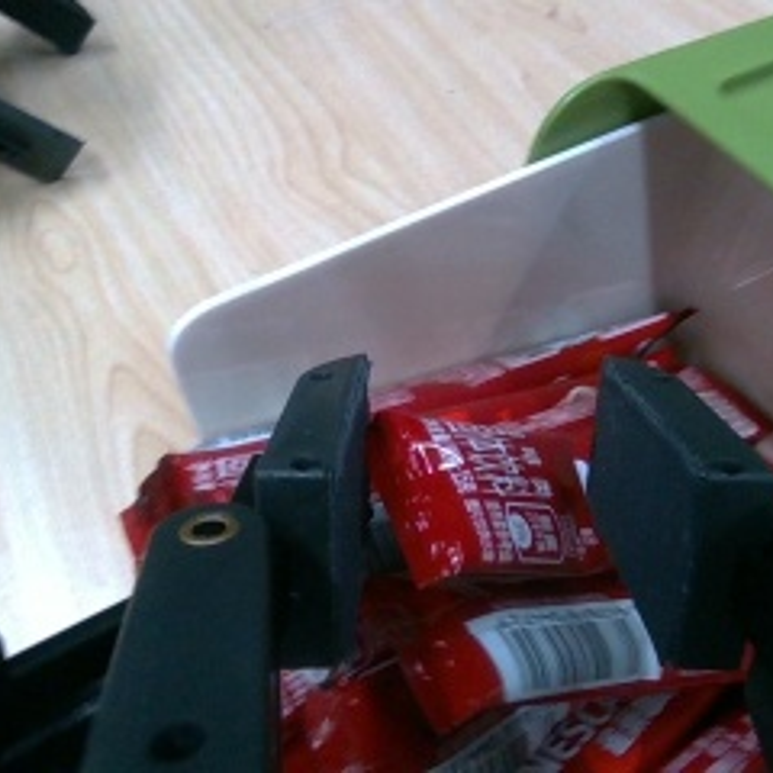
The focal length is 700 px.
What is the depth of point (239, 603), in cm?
5.8
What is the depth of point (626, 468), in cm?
8.7
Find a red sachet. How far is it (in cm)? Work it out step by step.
Pixel: (478, 491)
Endpoints: (484, 426), (493, 577)
Span in pixels = √((493 - 484)² + (577 - 426)²) = 151 px
Real span ≈ 2.2 cm
Depth = focal length · real span / span in pixels = 700 · 2.2 / 151 = 10.2 cm
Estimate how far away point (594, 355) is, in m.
0.176
